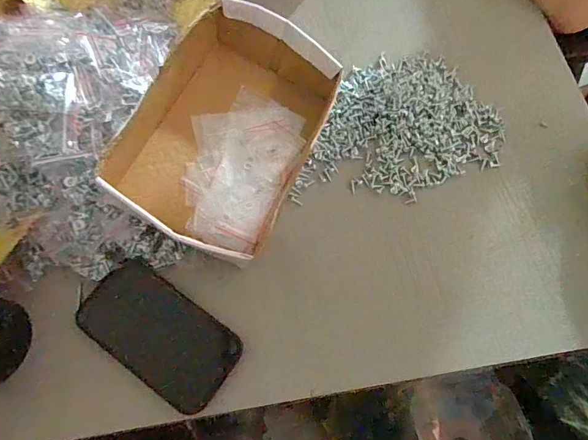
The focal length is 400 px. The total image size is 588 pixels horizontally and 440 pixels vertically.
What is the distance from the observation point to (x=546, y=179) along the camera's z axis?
42.6 cm

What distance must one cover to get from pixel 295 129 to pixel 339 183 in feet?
0.280

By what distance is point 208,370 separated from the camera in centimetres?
39.8

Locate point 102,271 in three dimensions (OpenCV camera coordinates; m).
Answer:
(-0.198, 0.053, 0.438)

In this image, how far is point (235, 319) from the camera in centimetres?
41.8

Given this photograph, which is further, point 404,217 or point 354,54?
point 354,54

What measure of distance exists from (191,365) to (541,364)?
0.449 meters

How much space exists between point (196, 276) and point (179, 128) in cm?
16.2

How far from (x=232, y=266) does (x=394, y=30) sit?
37.4cm

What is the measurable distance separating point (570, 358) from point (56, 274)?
63.5cm

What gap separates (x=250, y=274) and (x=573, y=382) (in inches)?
17.24

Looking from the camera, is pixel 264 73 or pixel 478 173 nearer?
pixel 478 173

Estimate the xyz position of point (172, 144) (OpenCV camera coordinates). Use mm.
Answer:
(-130, -82, 446)

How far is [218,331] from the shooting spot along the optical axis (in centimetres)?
41.4

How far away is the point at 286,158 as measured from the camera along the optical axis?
45.9cm

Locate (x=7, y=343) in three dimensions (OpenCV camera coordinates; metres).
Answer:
(-0.285, 0.123, 0.431)

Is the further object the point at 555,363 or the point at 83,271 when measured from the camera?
the point at 555,363

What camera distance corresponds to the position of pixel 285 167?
1.495 ft

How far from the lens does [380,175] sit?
449 millimetres

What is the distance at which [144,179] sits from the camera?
0.426 meters

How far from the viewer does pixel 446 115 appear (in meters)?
0.460
